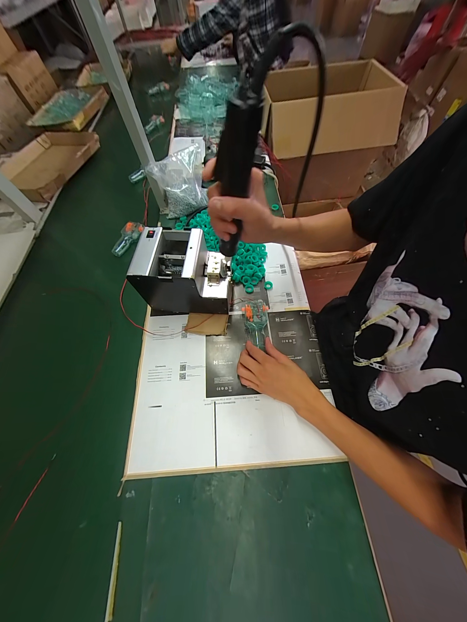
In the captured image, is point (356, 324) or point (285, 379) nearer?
point (285, 379)

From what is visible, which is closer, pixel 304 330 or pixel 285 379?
pixel 285 379

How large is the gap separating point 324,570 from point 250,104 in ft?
1.967

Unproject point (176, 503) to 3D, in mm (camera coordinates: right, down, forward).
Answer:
(-94, 319, 335)

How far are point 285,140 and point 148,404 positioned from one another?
1154 millimetres

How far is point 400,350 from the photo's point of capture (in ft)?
0.968

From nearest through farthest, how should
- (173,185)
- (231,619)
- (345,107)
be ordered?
(231,619) < (173,185) < (345,107)

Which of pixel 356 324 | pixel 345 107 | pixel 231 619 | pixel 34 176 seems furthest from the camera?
pixel 345 107

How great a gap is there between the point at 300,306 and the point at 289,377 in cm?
19.7

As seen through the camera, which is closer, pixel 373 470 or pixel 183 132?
pixel 373 470

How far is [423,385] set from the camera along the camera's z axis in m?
0.251

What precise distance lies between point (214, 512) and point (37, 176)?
114.1 cm

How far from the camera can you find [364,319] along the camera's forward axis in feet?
1.219

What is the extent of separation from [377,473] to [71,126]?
1.530 meters

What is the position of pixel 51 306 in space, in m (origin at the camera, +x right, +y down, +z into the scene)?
(-0.489, -0.011, 0.543)

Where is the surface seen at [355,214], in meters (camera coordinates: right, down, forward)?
(0.237, -0.189, 0.395)

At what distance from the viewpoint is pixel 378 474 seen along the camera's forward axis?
0.998 ft

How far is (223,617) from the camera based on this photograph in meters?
0.282

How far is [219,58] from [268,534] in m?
2.126

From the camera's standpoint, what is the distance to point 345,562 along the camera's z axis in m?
0.302

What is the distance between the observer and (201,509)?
331mm

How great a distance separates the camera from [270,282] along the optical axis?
1.719 ft

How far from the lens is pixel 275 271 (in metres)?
0.546
